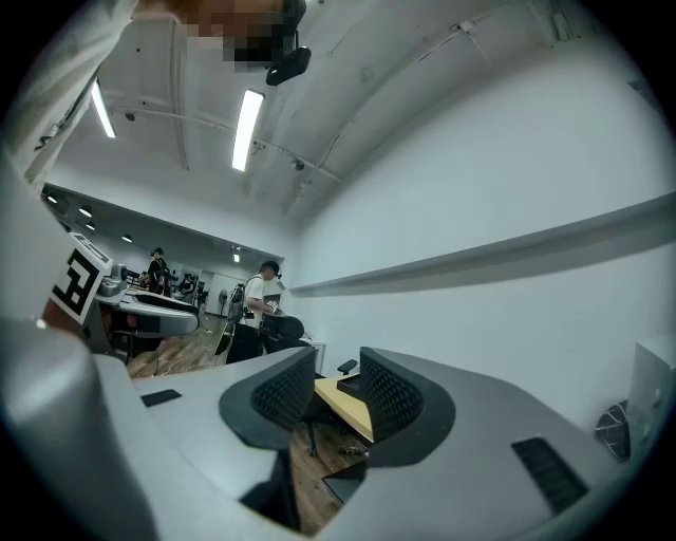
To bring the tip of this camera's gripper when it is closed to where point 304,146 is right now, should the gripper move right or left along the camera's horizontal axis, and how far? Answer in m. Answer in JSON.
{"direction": "left", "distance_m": 0.490}

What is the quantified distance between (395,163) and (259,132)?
197.8 centimetres

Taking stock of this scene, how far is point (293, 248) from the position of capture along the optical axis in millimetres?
3539

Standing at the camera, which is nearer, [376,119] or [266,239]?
[376,119]

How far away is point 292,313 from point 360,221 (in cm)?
237.6

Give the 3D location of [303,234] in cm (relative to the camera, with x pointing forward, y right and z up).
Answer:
(329.2, -74.7, 69.6)

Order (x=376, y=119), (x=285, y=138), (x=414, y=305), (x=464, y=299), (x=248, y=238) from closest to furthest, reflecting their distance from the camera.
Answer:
(x=464, y=299), (x=414, y=305), (x=376, y=119), (x=285, y=138), (x=248, y=238)

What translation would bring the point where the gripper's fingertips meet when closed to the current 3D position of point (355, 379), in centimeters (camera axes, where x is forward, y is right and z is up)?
(69.4, 9.9, -58.9)

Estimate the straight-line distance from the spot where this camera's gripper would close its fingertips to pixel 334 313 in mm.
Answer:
1814

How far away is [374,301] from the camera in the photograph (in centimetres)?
137.2

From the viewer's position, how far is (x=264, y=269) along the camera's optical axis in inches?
78.45

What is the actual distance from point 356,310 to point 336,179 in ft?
6.428

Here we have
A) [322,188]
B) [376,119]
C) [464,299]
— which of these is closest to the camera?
[464,299]

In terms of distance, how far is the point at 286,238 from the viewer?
3.511m

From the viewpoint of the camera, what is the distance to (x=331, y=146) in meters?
1.737

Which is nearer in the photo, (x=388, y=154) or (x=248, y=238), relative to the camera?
(x=388, y=154)

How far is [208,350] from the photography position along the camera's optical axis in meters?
2.366

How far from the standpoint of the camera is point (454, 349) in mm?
738

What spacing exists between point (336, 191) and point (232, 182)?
2.535 m

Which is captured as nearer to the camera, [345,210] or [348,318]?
[348,318]

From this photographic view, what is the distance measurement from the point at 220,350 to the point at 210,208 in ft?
9.280

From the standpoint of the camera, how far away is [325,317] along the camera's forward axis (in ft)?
6.527

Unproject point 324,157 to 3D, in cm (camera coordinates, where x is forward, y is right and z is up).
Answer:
(190.2, -19.2, 146.1)

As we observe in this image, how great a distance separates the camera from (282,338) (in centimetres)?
94.7

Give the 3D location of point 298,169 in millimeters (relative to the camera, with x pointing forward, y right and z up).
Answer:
(2003, -569, 1361)

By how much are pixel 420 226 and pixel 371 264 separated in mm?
499

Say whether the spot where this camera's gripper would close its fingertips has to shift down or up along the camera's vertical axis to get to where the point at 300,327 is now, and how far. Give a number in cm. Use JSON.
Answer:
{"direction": "down", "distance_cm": 32.2}
